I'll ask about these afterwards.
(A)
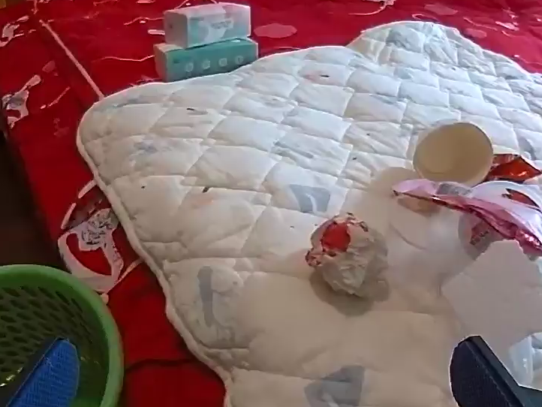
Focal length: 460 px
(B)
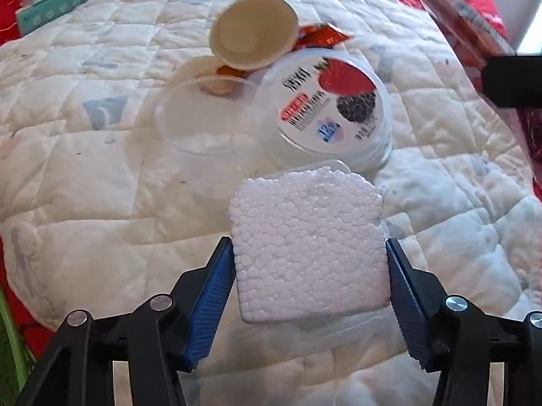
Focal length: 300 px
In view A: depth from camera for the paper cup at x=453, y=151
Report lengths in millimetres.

The paper cup at x=453, y=151 sits about 407 mm away.

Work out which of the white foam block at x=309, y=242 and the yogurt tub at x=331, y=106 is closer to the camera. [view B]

The white foam block is closest.

